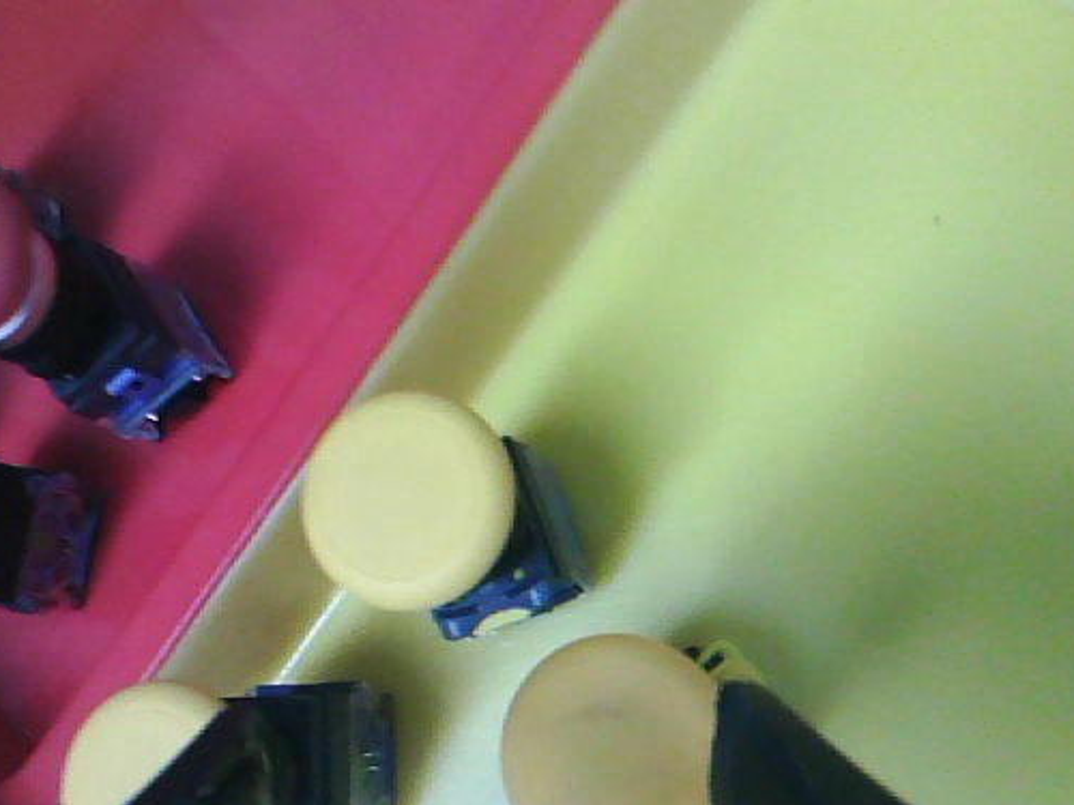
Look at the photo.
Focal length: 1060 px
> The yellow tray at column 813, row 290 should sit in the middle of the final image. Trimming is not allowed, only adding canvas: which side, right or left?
right
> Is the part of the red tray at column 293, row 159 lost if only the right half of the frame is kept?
yes
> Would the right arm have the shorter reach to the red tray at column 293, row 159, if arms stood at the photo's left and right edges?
no
